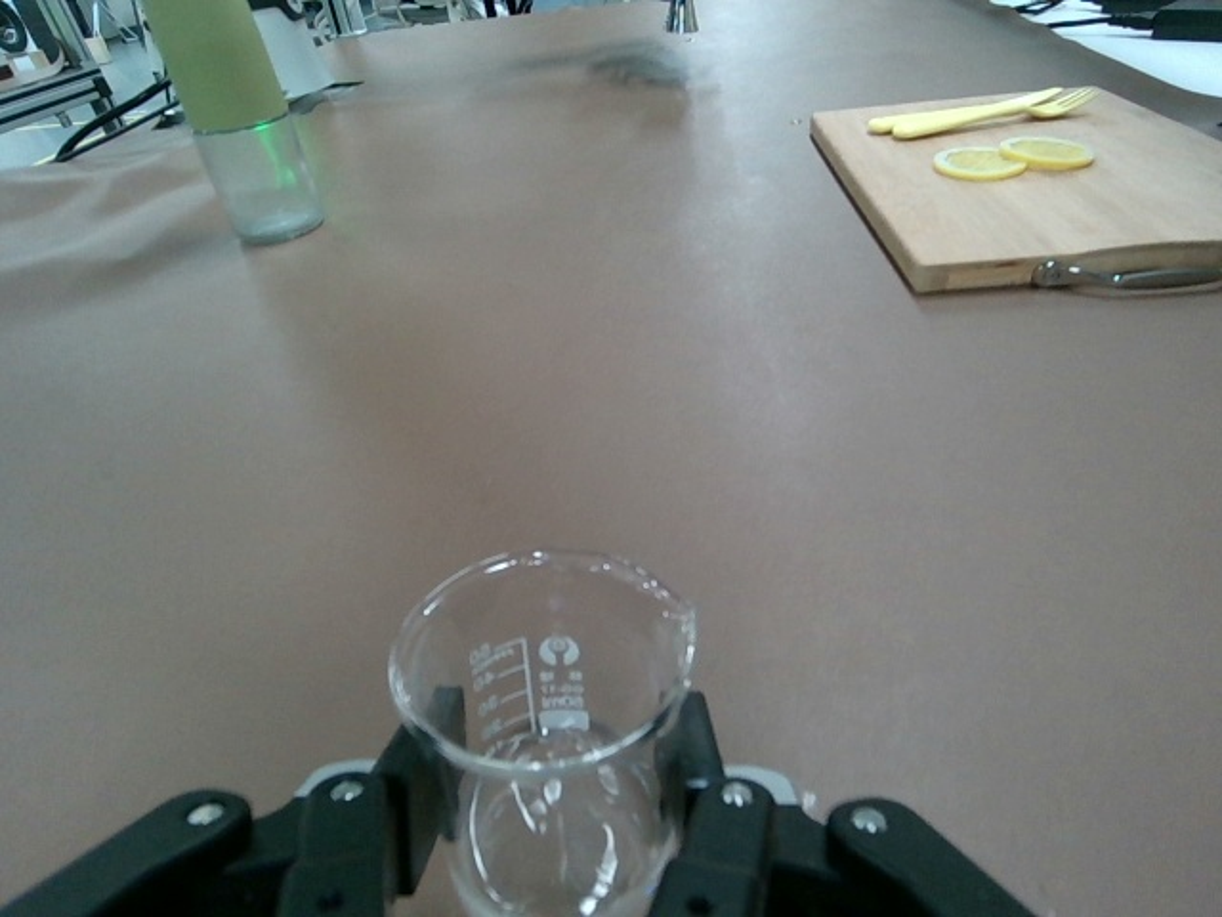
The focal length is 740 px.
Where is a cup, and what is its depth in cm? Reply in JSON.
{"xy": [566, 648], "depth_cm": 16.7}
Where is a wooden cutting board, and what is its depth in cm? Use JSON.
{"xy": [1138, 211], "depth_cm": 41.1}
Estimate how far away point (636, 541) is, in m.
0.268
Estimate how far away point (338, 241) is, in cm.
55.9
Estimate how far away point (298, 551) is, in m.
0.284
